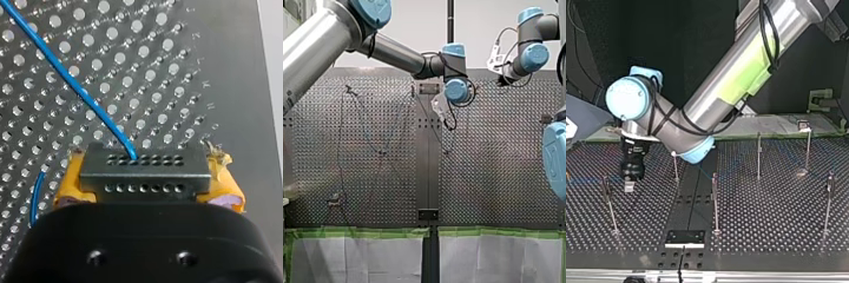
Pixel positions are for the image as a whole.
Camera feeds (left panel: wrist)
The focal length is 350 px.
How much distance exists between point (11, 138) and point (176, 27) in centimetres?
17.9

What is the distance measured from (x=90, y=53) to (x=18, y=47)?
0.06m

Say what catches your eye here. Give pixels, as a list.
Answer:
- connector (145, 175)
- cable (72, 82)

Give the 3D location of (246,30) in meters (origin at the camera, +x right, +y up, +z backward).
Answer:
(0.091, 0.096, -0.308)

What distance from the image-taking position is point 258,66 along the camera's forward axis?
1.053 feet

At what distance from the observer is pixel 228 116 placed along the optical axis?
34.2cm

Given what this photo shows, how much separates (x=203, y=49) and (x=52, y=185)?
0.20 metres

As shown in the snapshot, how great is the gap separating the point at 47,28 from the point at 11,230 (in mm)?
208

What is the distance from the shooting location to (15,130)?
12.88 inches

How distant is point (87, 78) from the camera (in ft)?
1.08

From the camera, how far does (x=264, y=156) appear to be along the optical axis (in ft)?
1.18

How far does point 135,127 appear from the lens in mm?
350

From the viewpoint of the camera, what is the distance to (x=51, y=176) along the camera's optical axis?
0.35 metres

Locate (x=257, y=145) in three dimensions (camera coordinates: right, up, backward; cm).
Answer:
(11.6, -0.4, -35.5)

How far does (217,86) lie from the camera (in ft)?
1.08
